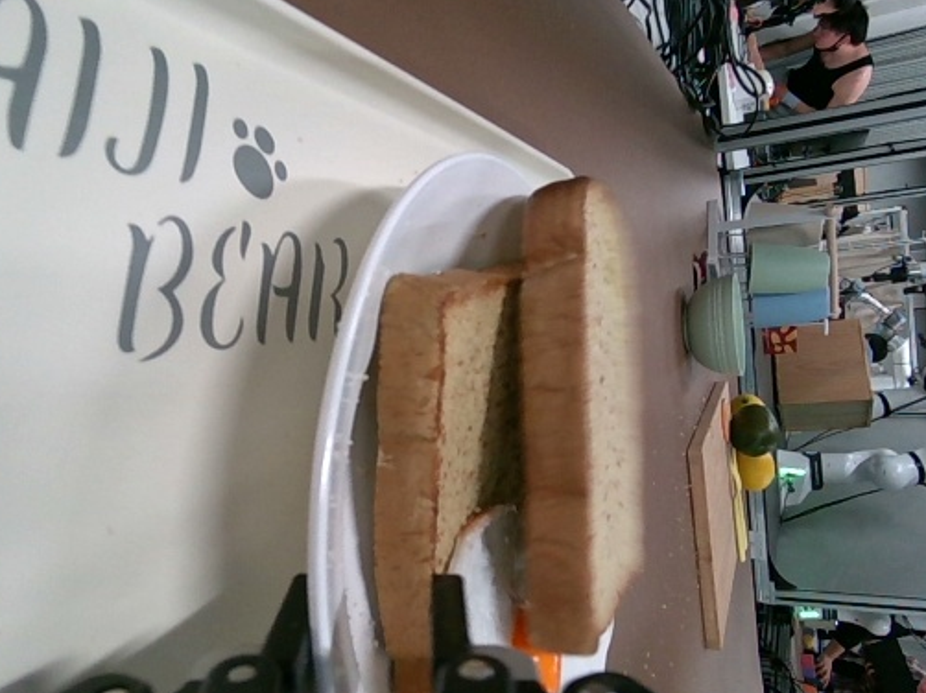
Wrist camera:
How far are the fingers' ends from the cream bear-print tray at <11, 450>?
Approximately 8.6 centimeters.
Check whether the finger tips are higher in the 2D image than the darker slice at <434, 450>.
No.
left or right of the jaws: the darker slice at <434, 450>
Right.
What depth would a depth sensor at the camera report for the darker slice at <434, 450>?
Approximately 18.2 centimeters.
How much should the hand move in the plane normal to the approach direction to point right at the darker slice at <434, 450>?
Right: 1.4 centimeters, then up: 3.4 centimeters.
